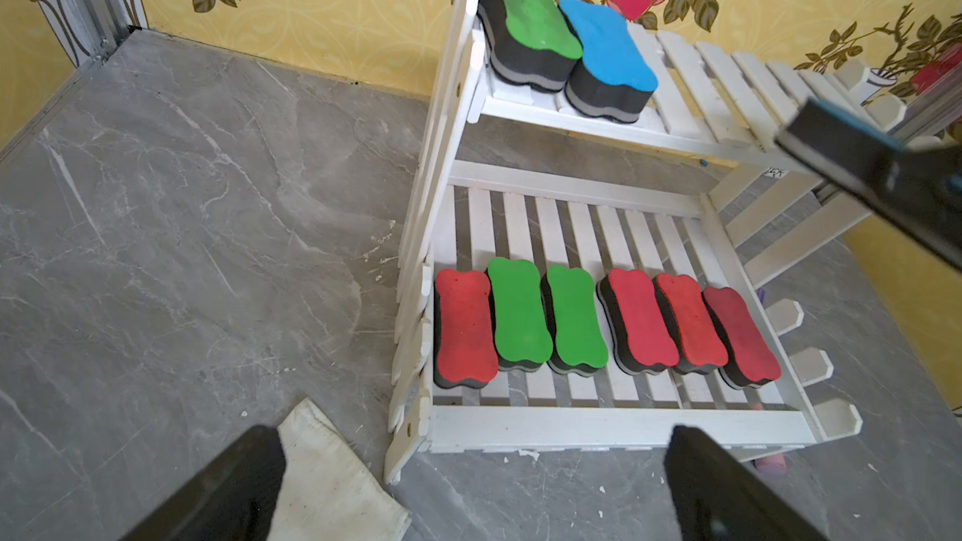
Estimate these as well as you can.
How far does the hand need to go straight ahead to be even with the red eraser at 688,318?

0.179 m

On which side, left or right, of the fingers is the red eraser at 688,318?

Right

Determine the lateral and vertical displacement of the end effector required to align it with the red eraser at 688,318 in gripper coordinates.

0.164 m right, then 0.113 m down

